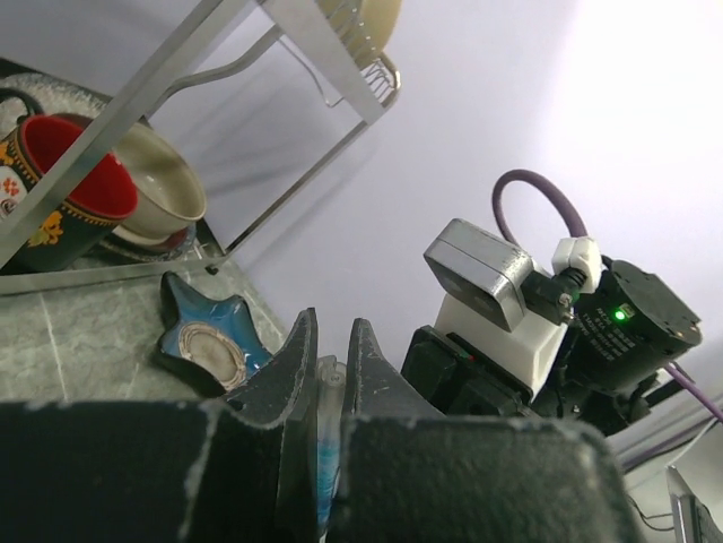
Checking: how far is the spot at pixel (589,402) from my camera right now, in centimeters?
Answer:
Depth: 28.1 centimeters.
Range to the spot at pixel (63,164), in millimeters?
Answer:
294 millimeters or so.
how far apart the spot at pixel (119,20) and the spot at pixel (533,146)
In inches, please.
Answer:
Approximately 26.6 inches.
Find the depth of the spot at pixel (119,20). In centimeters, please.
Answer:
It's roughly 66.0 centimeters from the lens.
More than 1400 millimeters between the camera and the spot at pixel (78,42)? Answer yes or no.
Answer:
no
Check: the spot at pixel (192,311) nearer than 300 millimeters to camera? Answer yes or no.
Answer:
no
